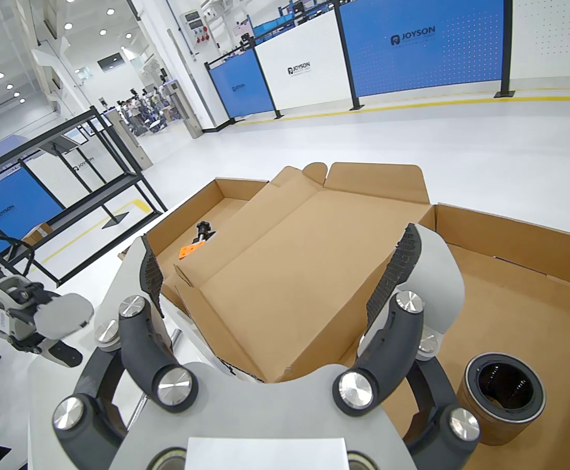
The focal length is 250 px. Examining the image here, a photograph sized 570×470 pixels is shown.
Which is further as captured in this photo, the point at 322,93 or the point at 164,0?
the point at 164,0

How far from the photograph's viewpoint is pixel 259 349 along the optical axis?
27.6 cm

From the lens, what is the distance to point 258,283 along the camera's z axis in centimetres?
35.6

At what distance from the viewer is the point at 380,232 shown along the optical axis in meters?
0.338

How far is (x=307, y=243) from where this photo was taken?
0.381 metres

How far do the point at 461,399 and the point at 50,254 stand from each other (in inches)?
162.27

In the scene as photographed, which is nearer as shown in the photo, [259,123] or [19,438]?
[19,438]

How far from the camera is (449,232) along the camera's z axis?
0.344m

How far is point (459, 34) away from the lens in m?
1.834

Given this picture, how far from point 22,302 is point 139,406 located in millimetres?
198

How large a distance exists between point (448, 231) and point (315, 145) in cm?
225.0

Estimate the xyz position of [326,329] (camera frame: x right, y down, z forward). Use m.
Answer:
(0.041, 0.100, 0.269)

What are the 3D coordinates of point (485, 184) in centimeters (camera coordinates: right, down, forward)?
(105.5, -26.1, 128.4)

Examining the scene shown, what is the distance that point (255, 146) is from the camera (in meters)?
3.023

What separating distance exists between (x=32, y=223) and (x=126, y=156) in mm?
2571

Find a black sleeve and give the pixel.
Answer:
[503,401]

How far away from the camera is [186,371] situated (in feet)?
0.202

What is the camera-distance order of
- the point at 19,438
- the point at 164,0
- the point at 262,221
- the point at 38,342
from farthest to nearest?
the point at 164,0, the point at 19,438, the point at 262,221, the point at 38,342
